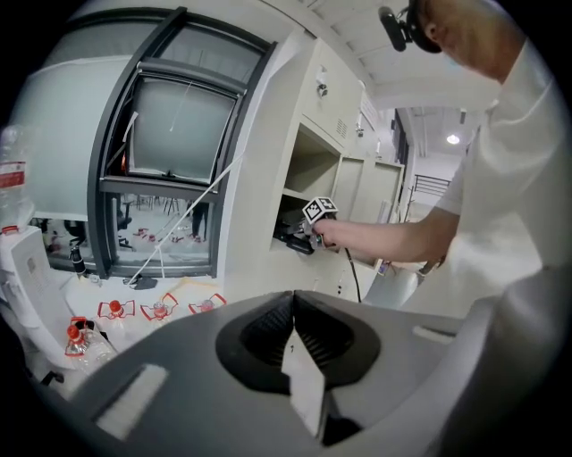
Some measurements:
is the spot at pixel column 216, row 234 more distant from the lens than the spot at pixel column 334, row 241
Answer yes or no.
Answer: Yes.
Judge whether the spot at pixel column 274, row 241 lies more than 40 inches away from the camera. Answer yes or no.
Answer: No.
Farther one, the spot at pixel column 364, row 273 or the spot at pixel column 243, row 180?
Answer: The spot at pixel column 364, row 273.
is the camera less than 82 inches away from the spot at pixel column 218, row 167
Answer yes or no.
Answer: Yes.
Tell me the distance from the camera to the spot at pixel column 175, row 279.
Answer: ~31.2 inches.
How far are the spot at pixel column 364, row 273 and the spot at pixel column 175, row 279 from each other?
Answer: ~60.5 inches.
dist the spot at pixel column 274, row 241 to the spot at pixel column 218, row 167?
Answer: ~28.0 inches.
